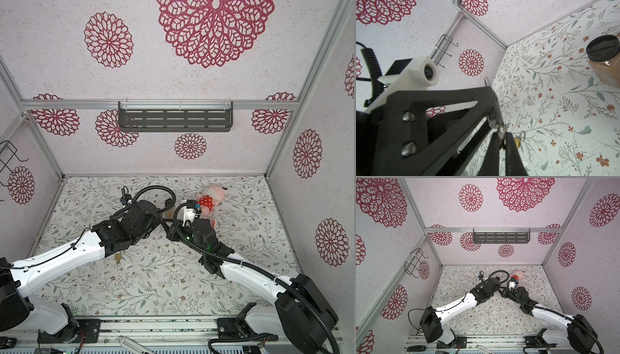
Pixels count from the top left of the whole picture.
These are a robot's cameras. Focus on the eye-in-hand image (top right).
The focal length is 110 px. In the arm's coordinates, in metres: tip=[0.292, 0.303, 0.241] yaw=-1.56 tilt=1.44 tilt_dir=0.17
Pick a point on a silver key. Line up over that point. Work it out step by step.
Silver key: pixel (500, 135)
Going straight down, the gripper lands at: (501, 138)
Offset right in the image: about 0.005 m
Offset up in the image: about -0.001 m
Image right, in the arm's axes = (cos(yaw), sin(yaw)) = (cos(-1.56), sin(-1.56)) = (0.011, -1.000)
Image up, in the arm's axes = (-sin(yaw), cos(yaw)) = (1.000, 0.011)
Move = offset right * image right + offset up * image up = 0.005 * (0.011, -1.000) + (-0.001) * (1.000, 0.011) = (-0.001, -0.005) m
Goal = tip + move = (0.292, 0.303) + (-0.001, -0.005) = (0.291, 0.298) m
Distance to move = sqrt((-0.001)^2 + (-0.005)^2) = 0.005 m
Lined up before the move (within 0.02 m)? 0.005 < 0.02, so yes
